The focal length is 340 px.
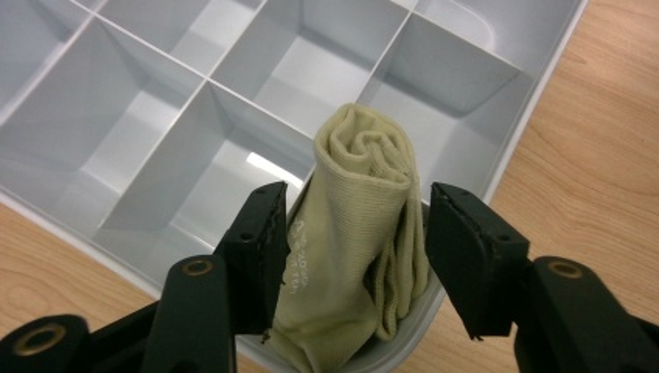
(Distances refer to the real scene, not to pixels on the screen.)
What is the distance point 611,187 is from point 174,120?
0.805ft

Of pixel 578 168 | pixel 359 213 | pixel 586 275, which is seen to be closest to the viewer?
pixel 586 275

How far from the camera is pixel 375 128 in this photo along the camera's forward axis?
111 mm

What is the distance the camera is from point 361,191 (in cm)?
10.6

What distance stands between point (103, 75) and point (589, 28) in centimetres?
29.9

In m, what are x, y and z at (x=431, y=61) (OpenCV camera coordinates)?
(0.055, -0.067, 0.181)

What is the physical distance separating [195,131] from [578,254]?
0.726ft

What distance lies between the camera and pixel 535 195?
199 mm

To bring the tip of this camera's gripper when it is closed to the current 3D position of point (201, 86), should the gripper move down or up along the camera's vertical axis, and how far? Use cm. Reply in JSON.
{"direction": "up", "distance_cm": 5.1}

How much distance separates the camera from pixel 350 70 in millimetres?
211

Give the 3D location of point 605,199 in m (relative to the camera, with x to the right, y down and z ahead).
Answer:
(0.165, 0.008, 0.200)

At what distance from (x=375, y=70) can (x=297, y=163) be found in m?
0.07

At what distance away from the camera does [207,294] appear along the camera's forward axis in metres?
0.06

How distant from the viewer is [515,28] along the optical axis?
20.2cm

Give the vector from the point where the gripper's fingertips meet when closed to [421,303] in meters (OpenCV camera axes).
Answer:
(0.024, 0.035, 0.008)

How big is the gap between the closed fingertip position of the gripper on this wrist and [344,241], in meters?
0.01

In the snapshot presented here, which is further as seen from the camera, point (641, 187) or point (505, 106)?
point (641, 187)

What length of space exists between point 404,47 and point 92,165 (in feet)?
0.62

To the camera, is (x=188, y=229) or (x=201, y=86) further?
(x=188, y=229)

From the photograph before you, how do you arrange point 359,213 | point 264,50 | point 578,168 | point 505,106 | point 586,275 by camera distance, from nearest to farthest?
point 586,275 < point 359,213 < point 505,106 < point 264,50 < point 578,168

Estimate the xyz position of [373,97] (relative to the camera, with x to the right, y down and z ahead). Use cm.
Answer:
(2.7, -5.4, 20.4)

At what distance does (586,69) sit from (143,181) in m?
0.27

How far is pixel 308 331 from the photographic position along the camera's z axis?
0.384 feet

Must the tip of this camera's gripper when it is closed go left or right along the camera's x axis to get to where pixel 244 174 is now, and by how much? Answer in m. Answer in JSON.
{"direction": "left", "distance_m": 0.058}

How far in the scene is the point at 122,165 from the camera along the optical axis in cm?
19.5

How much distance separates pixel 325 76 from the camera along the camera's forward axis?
210 mm

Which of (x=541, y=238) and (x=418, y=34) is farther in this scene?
(x=541, y=238)
